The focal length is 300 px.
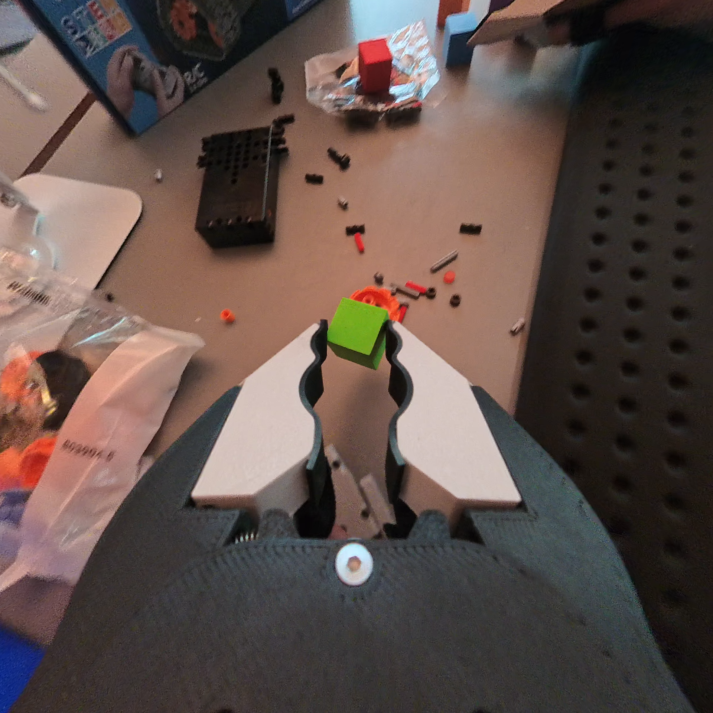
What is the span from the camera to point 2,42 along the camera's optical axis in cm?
186.5

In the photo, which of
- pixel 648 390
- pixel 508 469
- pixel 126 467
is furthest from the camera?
pixel 126 467

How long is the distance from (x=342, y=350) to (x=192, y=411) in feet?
0.442

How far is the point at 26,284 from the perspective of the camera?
0.757ft

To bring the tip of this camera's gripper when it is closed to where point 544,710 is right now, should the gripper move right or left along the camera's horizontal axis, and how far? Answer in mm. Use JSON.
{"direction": "right", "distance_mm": 23}

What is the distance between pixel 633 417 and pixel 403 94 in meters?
0.316

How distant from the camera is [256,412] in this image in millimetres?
84

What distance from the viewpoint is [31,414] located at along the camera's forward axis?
0.657 feet

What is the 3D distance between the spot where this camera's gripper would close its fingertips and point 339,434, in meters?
0.082

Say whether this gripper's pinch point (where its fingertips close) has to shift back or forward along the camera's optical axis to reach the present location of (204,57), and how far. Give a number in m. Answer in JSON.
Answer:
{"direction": "forward", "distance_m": 0.158}

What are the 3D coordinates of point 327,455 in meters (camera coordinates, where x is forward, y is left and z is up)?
(0.190, 0.018, -0.063)

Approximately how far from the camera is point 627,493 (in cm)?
15.2

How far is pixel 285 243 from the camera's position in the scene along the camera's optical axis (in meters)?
0.252

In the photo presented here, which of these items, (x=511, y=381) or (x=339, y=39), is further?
(x=339, y=39)

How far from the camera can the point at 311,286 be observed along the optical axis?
0.236 metres

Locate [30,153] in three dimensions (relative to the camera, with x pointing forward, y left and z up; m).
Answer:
(0.329, 0.359, 0.224)

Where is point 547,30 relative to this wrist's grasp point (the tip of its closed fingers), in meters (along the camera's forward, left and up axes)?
(0.090, -0.154, 0.248)

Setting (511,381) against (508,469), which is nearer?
(508,469)

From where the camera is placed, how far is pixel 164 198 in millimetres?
285

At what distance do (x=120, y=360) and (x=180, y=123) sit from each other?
281 mm

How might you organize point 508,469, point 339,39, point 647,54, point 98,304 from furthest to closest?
point 339,39, point 647,54, point 98,304, point 508,469

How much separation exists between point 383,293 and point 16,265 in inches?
11.18

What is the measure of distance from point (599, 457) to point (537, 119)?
282 mm

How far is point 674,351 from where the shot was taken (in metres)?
0.171

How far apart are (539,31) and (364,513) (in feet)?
1.288

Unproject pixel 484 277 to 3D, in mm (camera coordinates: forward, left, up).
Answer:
(221, -95, 59)
